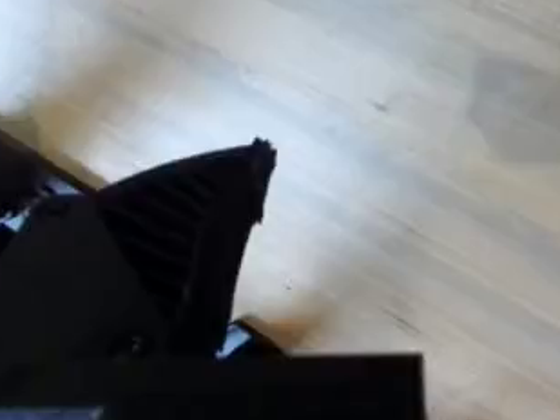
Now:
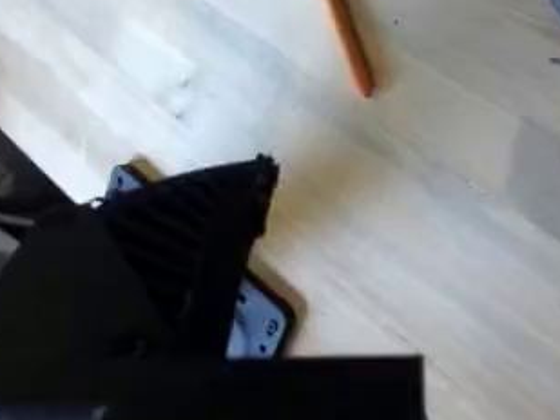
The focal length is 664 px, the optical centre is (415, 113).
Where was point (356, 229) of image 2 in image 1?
[139, 113]
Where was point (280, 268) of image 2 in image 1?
[83, 161]
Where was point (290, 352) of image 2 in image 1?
hidden
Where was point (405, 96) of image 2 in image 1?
out of view
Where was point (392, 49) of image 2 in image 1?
out of view
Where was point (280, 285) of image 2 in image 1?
[86, 176]
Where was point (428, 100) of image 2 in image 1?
out of view
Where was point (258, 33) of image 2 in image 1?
out of view
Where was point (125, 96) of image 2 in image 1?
out of view
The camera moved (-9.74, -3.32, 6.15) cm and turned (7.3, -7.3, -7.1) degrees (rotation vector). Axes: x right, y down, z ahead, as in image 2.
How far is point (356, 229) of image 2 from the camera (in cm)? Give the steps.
In image 1: (139, 113)
Lens distortion: small
With the camera's turn undone = (139, 113) rotated by (-7.3, 7.3, 7.1) degrees = (229, 168)
Shift in x = 229 − 356 = -127 px
Pixels from centre = 229 − 415 = -186 px
Depth = (focal length × move right − pixels from centre × move ahead) ÷ shift = (664 × (-9.74) − (-186) × 6.15) ÷ (-127) = (-6467.36 − (-1143.9)) ÷ (-127) = -5323.46 ÷ (-127) = 41.9 cm
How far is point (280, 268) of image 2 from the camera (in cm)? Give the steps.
In image 1: (83, 161)
Lens distortion: small
With the camera's turn undone = (83, 161) rotated by (-7.3, 7.3, 7.1) degrees = (171, 207)
Shift in x = 171 − 280 = -109 px
Pixels from centre = 171 − 415 = -244 px
Depth = (focal length × move right − pixels from centre × move ahead) ÷ shift = (664 × (-9.74) − (-244) × 6.15) ÷ (-109) = (-6467.36 − (-1500.6)) ÷ (-109) = -4966.76 ÷ (-109) = 45.6 cm
